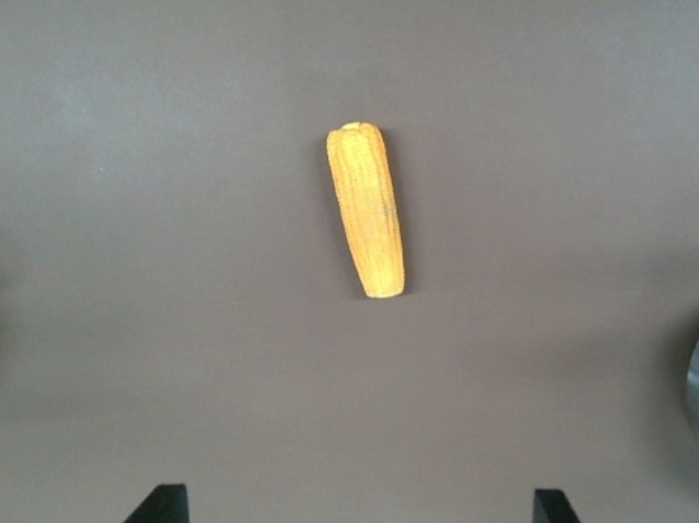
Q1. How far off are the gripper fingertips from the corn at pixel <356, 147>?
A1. roughly 37.5 cm

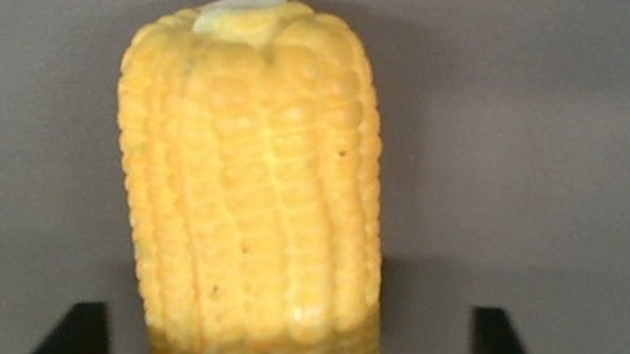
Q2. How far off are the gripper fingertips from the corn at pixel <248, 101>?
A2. roughly 7.2 cm

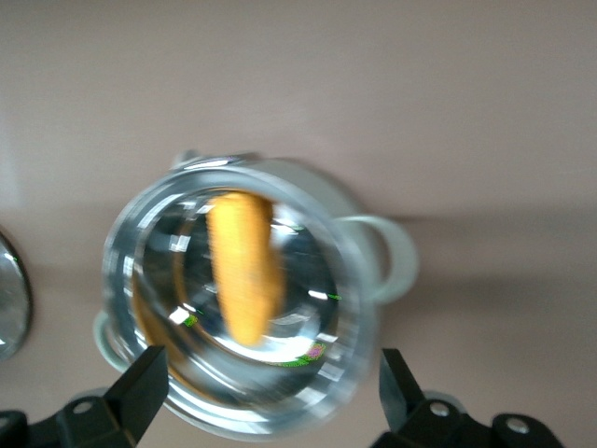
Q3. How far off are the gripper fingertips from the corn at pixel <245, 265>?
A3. roughly 16.8 cm

